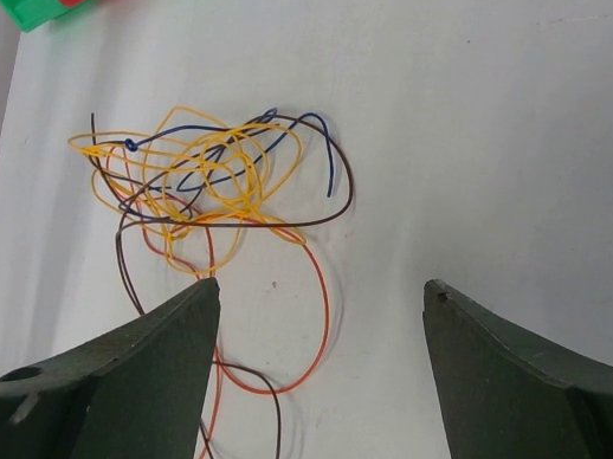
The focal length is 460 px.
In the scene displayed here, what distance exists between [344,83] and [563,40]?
11.4cm

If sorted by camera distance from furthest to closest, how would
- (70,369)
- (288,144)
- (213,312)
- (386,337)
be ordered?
(288,144) → (386,337) → (213,312) → (70,369)

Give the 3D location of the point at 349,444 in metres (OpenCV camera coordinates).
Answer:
(0.022, 0.109, 0.232)

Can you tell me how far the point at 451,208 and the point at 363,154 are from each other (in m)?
0.060

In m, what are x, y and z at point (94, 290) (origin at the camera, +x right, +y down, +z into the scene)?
(-0.193, 0.055, 0.425)

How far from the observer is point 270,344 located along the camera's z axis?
10.84 inches

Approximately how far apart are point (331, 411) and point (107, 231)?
0.281m

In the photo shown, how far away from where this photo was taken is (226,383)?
11.64 inches

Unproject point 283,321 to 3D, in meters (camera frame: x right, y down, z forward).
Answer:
(-0.013, 0.054, 0.271)

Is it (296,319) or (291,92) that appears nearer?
(296,319)

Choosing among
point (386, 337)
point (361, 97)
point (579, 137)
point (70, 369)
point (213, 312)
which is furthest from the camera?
point (361, 97)

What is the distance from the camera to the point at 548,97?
191 mm

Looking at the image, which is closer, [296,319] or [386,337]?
[386,337]

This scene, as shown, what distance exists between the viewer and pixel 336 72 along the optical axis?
269 mm

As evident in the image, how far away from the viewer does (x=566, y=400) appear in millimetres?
60

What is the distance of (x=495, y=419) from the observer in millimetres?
86

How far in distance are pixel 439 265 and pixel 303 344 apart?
0.092 m

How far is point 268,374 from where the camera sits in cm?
27.4

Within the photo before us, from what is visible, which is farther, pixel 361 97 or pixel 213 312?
pixel 361 97

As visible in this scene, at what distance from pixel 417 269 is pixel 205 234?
0.165 m

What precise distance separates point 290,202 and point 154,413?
194 millimetres

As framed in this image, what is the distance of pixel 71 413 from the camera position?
65mm

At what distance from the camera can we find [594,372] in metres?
0.073
